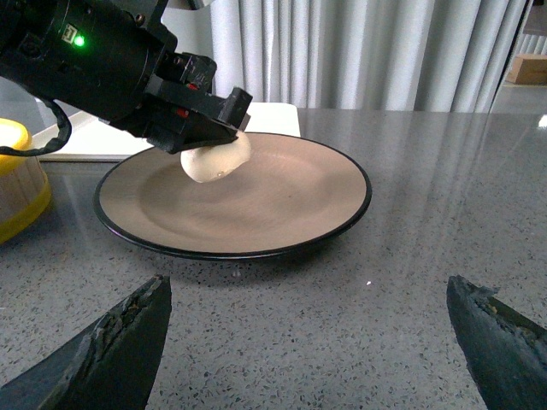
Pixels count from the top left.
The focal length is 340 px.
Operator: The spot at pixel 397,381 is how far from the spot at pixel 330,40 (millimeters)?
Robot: about 615 mm
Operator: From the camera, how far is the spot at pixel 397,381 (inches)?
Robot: about 7.1 in
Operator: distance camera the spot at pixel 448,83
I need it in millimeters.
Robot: about 661 mm
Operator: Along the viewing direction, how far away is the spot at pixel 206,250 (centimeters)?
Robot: about 20.2 cm
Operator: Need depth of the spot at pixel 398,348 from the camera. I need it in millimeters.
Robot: about 198 mm
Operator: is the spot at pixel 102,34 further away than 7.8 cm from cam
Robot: yes
